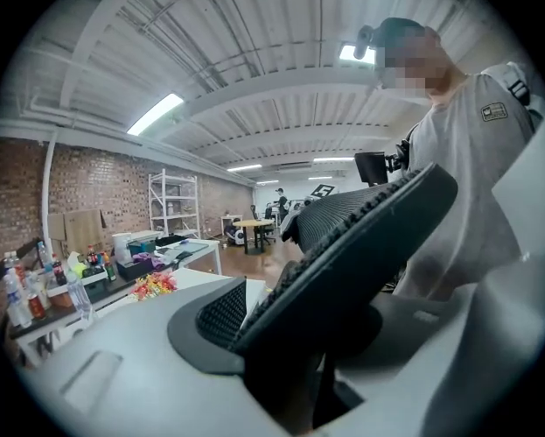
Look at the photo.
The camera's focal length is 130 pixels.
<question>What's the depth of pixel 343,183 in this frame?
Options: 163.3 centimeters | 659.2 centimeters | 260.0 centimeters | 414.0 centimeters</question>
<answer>414.0 centimeters</answer>
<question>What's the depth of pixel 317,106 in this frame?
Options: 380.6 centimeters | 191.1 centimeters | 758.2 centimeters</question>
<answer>191.1 centimeters</answer>
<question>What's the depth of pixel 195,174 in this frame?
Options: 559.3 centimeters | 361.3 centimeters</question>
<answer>361.3 centimeters</answer>
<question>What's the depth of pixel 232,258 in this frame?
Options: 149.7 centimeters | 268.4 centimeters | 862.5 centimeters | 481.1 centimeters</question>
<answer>268.4 centimeters</answer>
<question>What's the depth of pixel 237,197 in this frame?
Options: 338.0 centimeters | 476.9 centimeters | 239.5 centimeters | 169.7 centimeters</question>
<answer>476.9 centimeters</answer>
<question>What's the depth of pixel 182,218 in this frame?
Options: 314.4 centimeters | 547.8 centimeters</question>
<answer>314.4 centimeters</answer>
